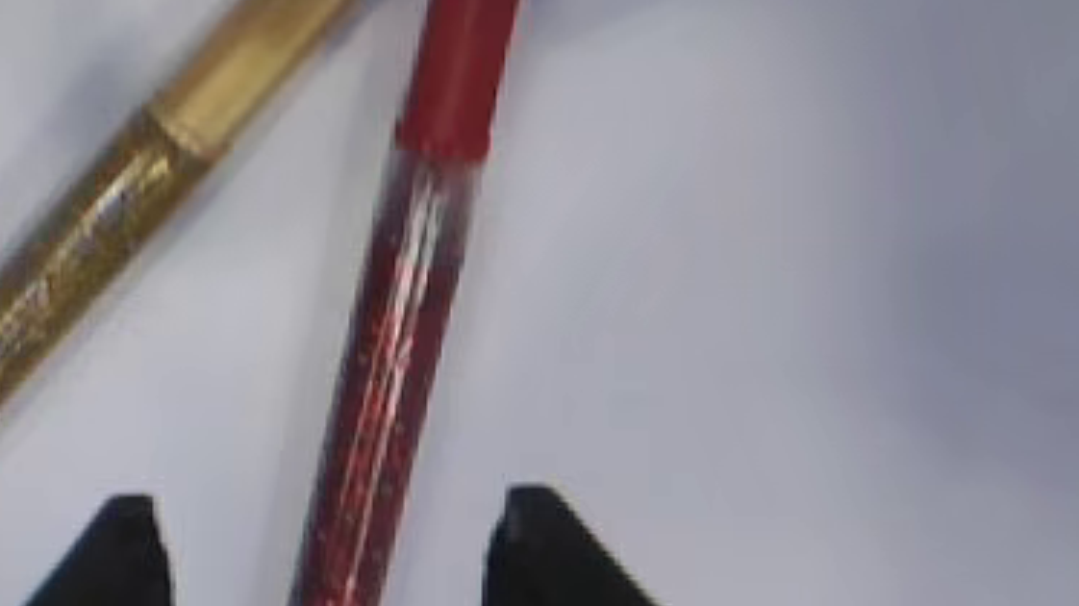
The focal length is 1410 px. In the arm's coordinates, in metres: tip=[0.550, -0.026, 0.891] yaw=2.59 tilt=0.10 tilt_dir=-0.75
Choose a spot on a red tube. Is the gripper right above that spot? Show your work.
Red tube: pixel (399, 315)
Going straight down, the gripper lands at: (369, 154)
Gap right in the picture ≈ 0.005 m
Gap up in the picture ≈ -0.020 m
Picture right, in the arm's axes = (cos(yaw), sin(yaw)) = (cos(2.59), sin(2.59)) = (-0.852, 0.524)
Picture up, in the arm's axes = (-sin(yaw), cos(yaw)) = (-0.524, -0.852)
Move = gap right · picture right + gap up · picture up = 0.005 · (-0.852, 0.524) + (-0.020) · (-0.524, -0.852) = (0.006, 0.020) m
New position = tip + move = (0.550, -0.026) + (0.006, 0.020) = (0.556, -0.006) m
Length of the move = √(0.006² + 0.020²) = 0.021 m
Lined up (within 0.02 m)? 0.021 ≥ 0.02, so no
